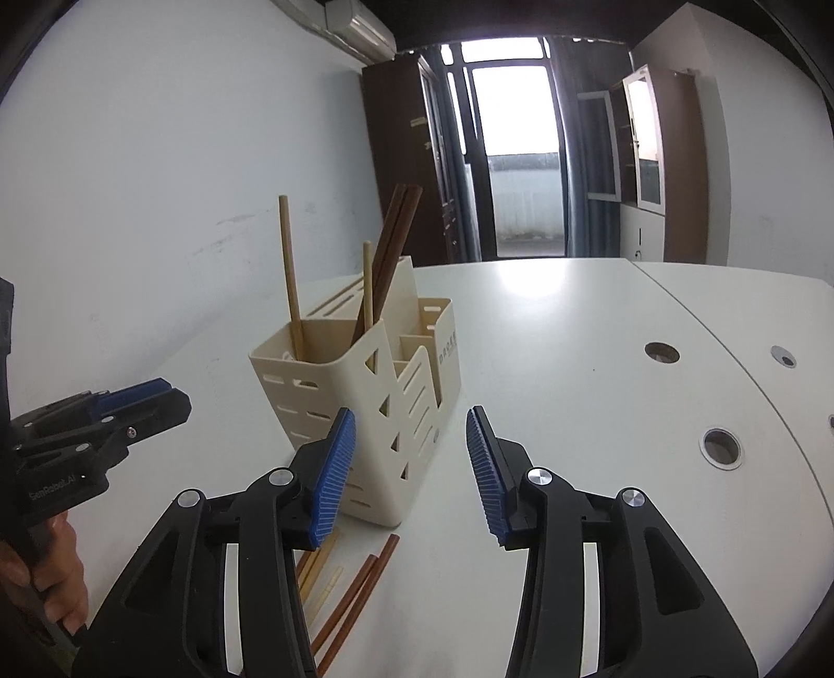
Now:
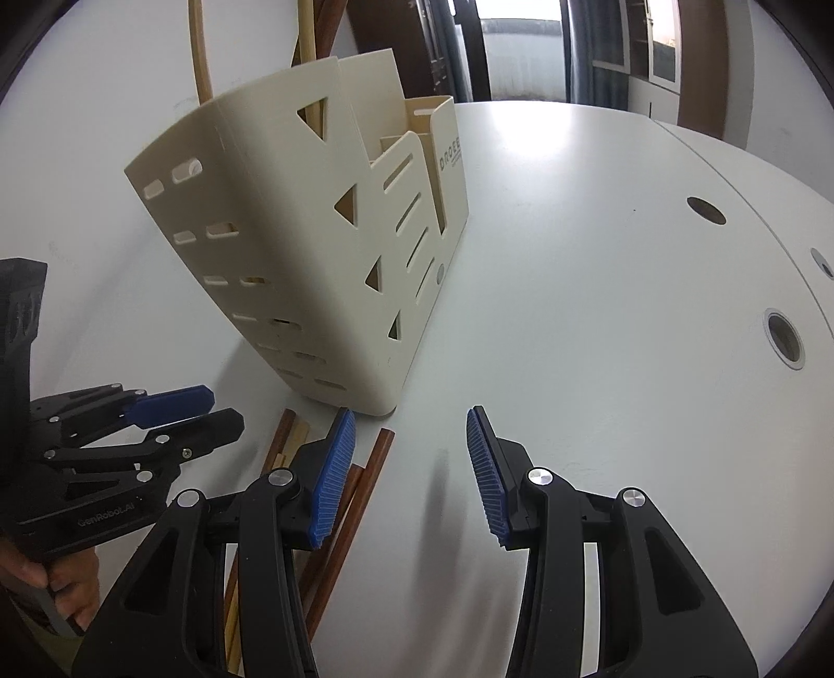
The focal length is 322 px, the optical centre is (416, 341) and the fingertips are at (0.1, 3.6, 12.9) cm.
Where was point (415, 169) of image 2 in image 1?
[422, 371]
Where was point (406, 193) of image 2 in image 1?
[416, 389]
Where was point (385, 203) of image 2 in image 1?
[404, 399]
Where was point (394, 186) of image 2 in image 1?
[409, 387]
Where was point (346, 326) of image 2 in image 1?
[378, 473]
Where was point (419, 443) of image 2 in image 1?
[419, 545]
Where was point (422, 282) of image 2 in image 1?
[423, 442]
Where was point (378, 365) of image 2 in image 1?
[393, 494]
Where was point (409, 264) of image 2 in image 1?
[415, 433]
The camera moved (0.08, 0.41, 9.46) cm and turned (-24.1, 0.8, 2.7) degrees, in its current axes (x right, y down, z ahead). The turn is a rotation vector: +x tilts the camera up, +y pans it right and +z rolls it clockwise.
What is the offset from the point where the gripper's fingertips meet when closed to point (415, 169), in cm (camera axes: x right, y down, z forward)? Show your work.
In image 1: (422, 371)
Lens distortion: too large to triangulate
Estimated depth ≈ 14.4 cm
Right of the camera ≈ -0.1 cm
Down from the camera ≈ -8.6 cm
From the fingertips = (right, down, depth) - fingertips = (-0.1, -8.6, 14.4) - (0.1, 3.6, 12.9) = (-0.2, -12.2, 1.5) cm
Between the fingers? no
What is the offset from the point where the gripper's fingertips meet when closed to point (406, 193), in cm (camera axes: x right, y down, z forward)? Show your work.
In image 1: (416, 389)
Lens distortion: too large to triangulate
Estimated depth ≈ 14.1 cm
Right of the camera ≈ -0.5 cm
Down from the camera ≈ -7.0 cm
From the fingertips = (right, down, depth) - fingertips = (-0.5, -7.0, 14.1) - (0.1, 3.6, 12.9) = (-0.6, -10.6, 1.2) cm
Between the fingers? no
